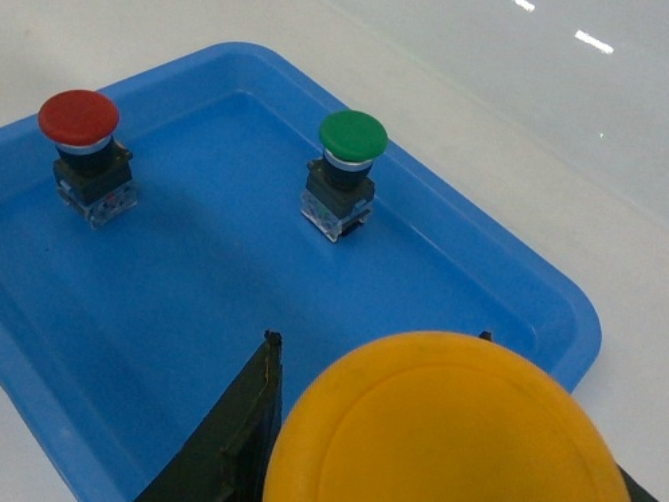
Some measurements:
Query: In this image, is the green button at column 354, row 137 narrower than 0.8 in?
Result: no
Query: Who's farther from the camera here, the yellow cap or the green button at column 354, row 137?
Result: green button
Query: Please tell me the depth of the red button at column 78, row 121 as seen from the camera. Use inches. A rough figure will do. Number only.
Result: 11
Query: How much is the distance from the red button at column 78, row 121 to the yellow cap? Use inches. A rough figure will do. Number only.
Result: 10
